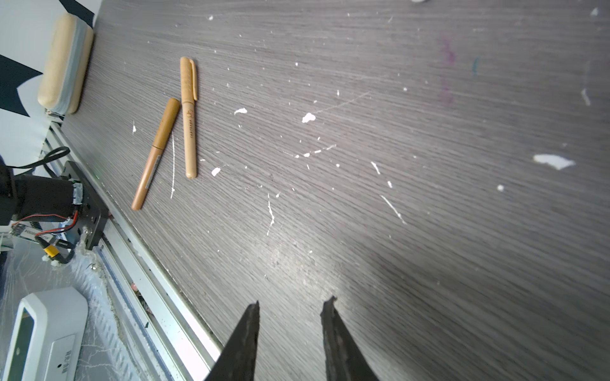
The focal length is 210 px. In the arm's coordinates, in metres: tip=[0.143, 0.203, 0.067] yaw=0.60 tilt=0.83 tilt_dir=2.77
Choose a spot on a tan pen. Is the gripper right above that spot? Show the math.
Tan pen: at (187, 65)
Spot straight below the gripper: (334, 287)
Offset right in the picture ≈ -0.159 m
Offset up in the picture ≈ 0.212 m
Picture right, in the arm's axes = (cos(yaw), sin(yaw)) = (cos(0.60), sin(0.60)) = (0.825, 0.565)
Picture up, in the arm's axes = (-sin(yaw), cos(yaw)) = (-0.565, 0.825)
Move = offset right * picture right + offset up * picture up = -0.159 * (0.825, 0.565) + 0.212 * (-0.565, 0.825) = (-0.251, 0.085) m
New position = tip + move = (0.143, 0.203) + (-0.251, 0.085) = (-0.108, 0.288) m
Length of the move = sqrt((-0.251)^2 + 0.085^2) = 0.265 m
Lined up (within 0.02 m)? 0.265 >= 0.02, so no
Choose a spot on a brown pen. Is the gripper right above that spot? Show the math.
Brown pen: at (172, 107)
Spot straight below the gripper: (334, 287)
Offset right in the picture ≈ -0.183 m
Offset up in the picture ≈ 0.170 m
Picture right, in the arm's axes = (cos(yaw), sin(yaw)) = (cos(0.60), sin(0.60)) = (0.825, 0.565)
Picture up, in the arm's axes = (-sin(yaw), cos(yaw)) = (-0.565, 0.825)
Move = offset right * picture right + offset up * picture up = -0.183 * (0.825, 0.565) + 0.170 * (-0.565, 0.825) = (-0.247, 0.037) m
New position = tip + move = (0.143, 0.203) + (-0.247, 0.037) = (-0.104, 0.240) m
Length of the move = sqrt((-0.247)^2 + 0.037^2) = 0.250 m
Lined up (within 0.02 m)? 0.250 >= 0.02, so no
